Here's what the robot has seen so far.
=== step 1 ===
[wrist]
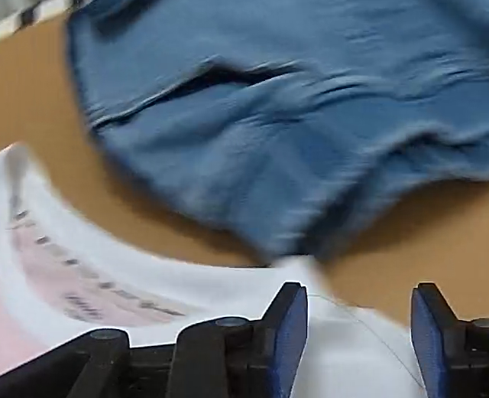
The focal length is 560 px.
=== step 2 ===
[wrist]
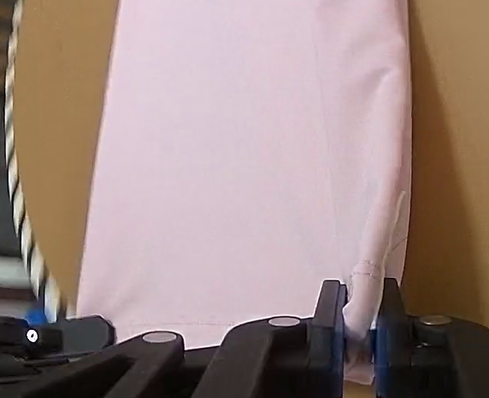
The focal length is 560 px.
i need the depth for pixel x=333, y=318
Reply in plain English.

The camera depth at pixel x=333, y=318 is 10.7 cm.

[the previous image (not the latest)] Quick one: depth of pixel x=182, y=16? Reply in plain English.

Along the camera's viewing axis, pixel x=182, y=16 is 29.1 cm out.

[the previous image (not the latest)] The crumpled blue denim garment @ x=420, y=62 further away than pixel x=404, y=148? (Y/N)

Y

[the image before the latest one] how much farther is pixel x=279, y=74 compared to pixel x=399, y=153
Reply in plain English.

The distance from the camera to pixel x=279, y=74 exceeds that to pixel x=399, y=153 by 3.2 cm.

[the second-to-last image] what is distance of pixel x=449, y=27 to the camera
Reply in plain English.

From the lens, pixel x=449, y=27 is about 26.2 cm away.

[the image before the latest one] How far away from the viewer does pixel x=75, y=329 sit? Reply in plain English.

Along the camera's viewing axis, pixel x=75, y=329 is 21.0 cm out.

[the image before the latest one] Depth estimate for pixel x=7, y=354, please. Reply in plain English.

From where the picture was taken, pixel x=7, y=354 is about 20.8 cm away.

